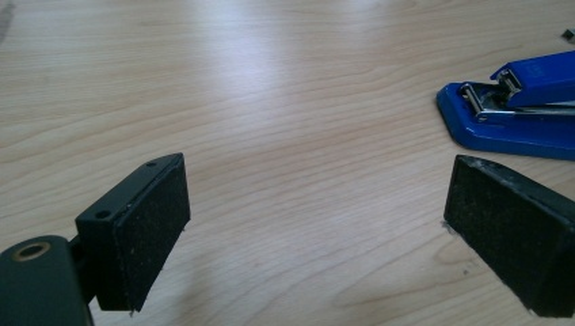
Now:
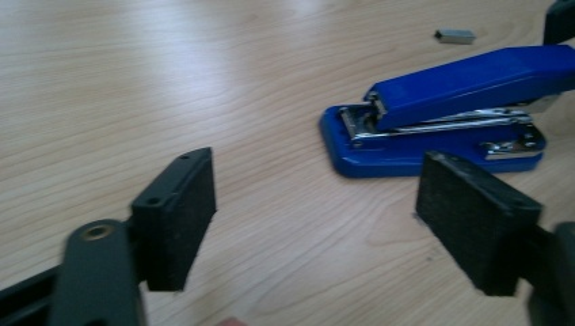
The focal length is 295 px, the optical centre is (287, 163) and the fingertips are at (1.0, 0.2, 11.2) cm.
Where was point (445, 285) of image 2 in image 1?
out of view
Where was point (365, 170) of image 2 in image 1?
[490, 143]
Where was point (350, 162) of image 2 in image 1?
[474, 133]
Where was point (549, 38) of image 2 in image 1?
out of view
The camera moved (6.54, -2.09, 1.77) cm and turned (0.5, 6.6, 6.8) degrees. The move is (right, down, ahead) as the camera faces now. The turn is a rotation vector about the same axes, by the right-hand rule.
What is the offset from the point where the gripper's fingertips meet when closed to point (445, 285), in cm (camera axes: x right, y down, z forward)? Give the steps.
Match in image 1: out of view, so can't triangulate
Estimated depth ≈ 12.7 cm
Right of the camera = (x - centre x) · depth / focal length = (445 - 287) · 12.7 / 295 = 6.8 cm
Down from the camera = (y - centre y) · depth / focal length = (285 - 163) · 12.7 / 295 = 5.3 cm
From the fingertips = (right, down, depth) - fingertips = (6.8, 5.3, 12.7) - (1.0, 0.2, 11.2) = (5.8, 5.1, 1.5) cm
Would closing now pinch that exact spot? no
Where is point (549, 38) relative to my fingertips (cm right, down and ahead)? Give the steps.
Match in image 1: out of view, so can't triangulate
Estimated depth ≈ 17.1 cm
Right of the camera = (x - centre x) · depth / focal length = (549 - 287) · 17.1 / 295 = 15.2 cm
Down from the camera = (y - centre y) · depth / focal length = (38 - 163) · 17.1 / 295 = -7.2 cm
From the fingertips = (right, down, depth) - fingertips = (15.2, -7.2, 17.1) - (1.0, 0.2, 11.2) = (14.2, -7.4, 5.9) cm
Would closing now pinch that exact spot? no
